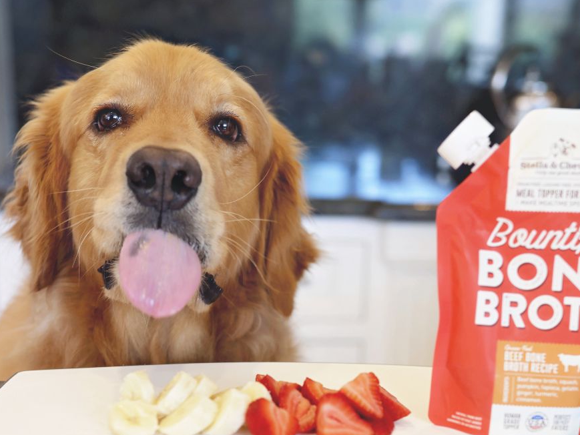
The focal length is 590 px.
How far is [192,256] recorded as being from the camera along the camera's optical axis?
750mm

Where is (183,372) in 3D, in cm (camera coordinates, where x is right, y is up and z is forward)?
(-12, -17, 65)

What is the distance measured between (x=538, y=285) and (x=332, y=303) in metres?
1.49

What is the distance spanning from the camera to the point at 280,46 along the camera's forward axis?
8.53 ft

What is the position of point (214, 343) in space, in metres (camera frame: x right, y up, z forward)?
(-0.12, -0.20, 0.97)

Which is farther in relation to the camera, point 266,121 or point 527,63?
point 527,63

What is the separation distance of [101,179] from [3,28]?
1.95 metres

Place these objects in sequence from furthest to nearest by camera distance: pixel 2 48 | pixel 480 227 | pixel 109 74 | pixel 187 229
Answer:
1. pixel 2 48
2. pixel 109 74
3. pixel 187 229
4. pixel 480 227

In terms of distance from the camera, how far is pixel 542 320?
0.60 meters

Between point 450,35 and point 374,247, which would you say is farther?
point 450,35

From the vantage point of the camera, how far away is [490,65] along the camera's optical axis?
104 inches

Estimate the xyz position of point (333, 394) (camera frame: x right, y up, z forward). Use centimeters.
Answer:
(5, -19, 62)

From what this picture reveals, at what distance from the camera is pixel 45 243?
3.14 feet

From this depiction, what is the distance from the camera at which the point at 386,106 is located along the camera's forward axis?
269 centimetres

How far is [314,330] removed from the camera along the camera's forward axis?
2.08 m

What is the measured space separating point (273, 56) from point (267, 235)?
1694 millimetres

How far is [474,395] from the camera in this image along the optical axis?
0.61 metres

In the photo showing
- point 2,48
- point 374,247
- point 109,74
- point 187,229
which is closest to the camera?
point 187,229

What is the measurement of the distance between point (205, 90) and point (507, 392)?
0.61 meters

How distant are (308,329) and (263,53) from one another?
1.23m

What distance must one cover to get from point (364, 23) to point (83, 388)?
229 centimetres

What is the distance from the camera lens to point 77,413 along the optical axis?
623 mm

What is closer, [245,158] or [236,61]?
[245,158]
